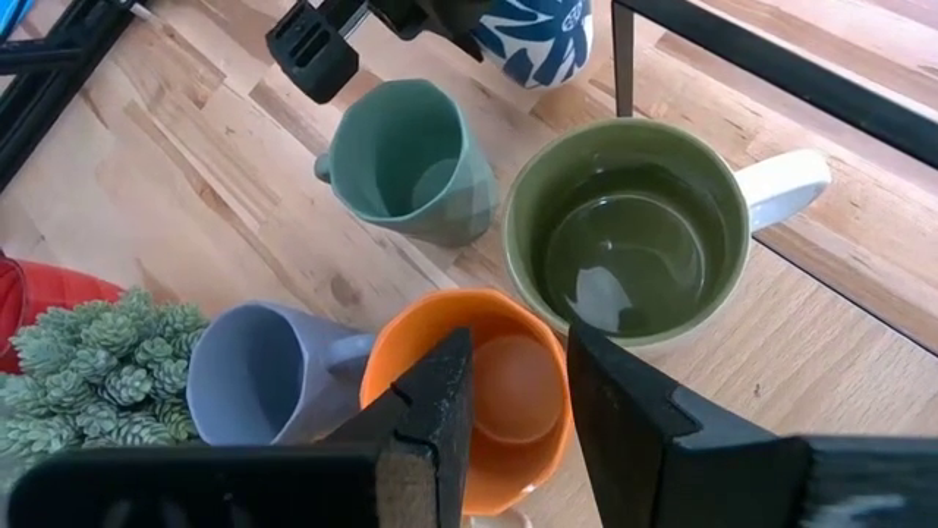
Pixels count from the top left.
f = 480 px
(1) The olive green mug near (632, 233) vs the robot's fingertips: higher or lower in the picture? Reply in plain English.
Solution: The olive green mug near (632, 233) is higher in the picture.
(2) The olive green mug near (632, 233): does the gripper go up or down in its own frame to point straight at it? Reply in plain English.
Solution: In the gripper frame, the vertical direction toward the olive green mug near (632, 233) is down.
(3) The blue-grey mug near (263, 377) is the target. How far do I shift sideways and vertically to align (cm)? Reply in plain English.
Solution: I'd say 16.4 centimeters to the left and 13.7 centimeters down.
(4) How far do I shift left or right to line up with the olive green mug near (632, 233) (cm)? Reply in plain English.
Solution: Looks like 7.9 centimeters to the right.
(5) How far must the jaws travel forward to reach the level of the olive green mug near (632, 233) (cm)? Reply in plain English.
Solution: That'd be 17.0 centimeters.
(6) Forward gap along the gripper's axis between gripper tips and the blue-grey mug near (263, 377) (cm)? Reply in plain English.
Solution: I'd say 19.0 centimeters.
